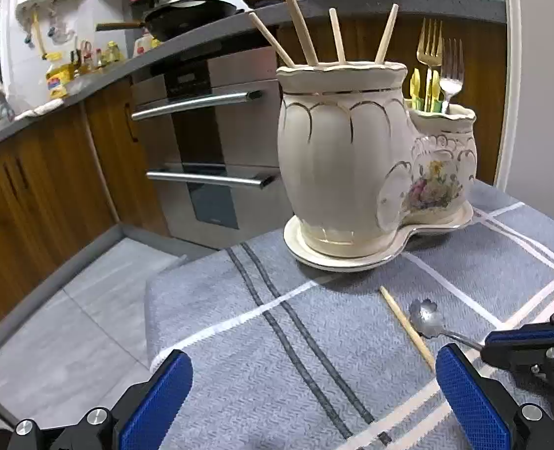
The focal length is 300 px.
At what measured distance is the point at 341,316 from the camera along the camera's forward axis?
0.196m

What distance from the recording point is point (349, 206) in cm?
18.7

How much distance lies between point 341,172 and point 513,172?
0.330 metres

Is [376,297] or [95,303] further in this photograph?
[95,303]

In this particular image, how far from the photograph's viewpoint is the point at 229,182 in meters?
0.763

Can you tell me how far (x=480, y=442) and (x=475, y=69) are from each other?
1.717 ft

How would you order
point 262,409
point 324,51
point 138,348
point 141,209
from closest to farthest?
point 262,409 → point 324,51 → point 138,348 → point 141,209

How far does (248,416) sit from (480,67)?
0.551m

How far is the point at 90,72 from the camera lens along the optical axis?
4.185 feet

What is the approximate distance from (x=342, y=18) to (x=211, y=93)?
37.6 centimetres

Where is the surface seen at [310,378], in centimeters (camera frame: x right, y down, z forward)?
(1.8, 8.7, 15.6)

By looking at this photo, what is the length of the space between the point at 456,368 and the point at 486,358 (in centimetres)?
8.7

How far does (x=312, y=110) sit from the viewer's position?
0.553 feet

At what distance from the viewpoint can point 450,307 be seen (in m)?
0.184

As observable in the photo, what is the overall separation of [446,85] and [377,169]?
158mm

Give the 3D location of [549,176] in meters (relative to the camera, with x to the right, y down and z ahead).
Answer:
(0.359, -0.082, 0.283)

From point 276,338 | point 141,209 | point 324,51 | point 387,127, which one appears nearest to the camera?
point 387,127

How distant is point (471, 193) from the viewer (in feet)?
1.061

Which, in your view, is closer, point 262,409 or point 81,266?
point 262,409

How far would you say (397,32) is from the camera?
419 millimetres

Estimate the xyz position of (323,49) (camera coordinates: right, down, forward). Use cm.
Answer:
(7.6, -34.0, 51.1)

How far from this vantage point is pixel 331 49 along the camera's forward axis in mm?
501

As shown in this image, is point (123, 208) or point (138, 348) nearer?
point (138, 348)
